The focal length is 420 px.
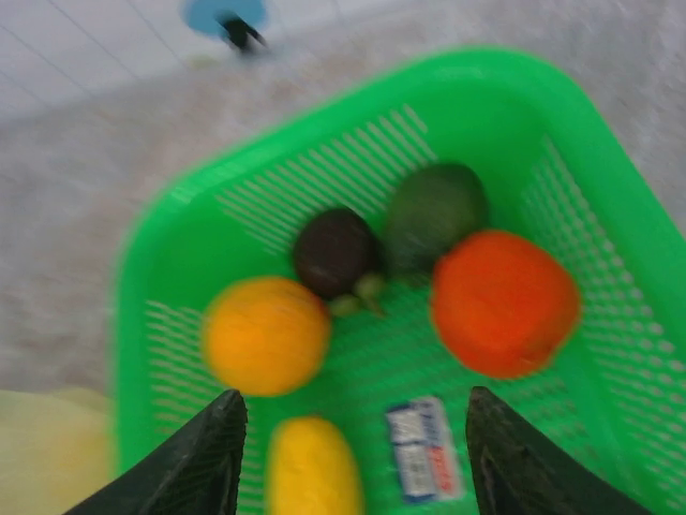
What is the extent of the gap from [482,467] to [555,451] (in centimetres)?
2.2

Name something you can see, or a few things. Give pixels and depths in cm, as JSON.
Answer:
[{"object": "white printed label", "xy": [420, 449], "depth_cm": 24.3}]

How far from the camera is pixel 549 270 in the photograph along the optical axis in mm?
192

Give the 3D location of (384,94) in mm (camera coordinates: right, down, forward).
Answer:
(20, -87, 223)

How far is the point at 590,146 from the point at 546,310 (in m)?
0.072

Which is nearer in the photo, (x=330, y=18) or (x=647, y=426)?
(x=647, y=426)

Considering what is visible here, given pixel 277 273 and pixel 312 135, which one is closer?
pixel 312 135

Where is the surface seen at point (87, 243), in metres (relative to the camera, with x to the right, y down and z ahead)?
(-0.259, -0.015, 0.414)

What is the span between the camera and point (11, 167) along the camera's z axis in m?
0.509

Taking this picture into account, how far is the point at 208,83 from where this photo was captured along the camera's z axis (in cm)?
43.0

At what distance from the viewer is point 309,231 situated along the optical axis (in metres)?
0.253

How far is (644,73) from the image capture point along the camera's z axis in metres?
0.275

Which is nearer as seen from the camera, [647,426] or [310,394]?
[647,426]

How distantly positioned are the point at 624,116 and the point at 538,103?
124mm

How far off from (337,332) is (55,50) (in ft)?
1.520

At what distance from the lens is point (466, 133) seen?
235 millimetres

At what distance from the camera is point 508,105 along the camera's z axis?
8.11 inches

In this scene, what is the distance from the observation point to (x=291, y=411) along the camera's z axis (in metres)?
0.278
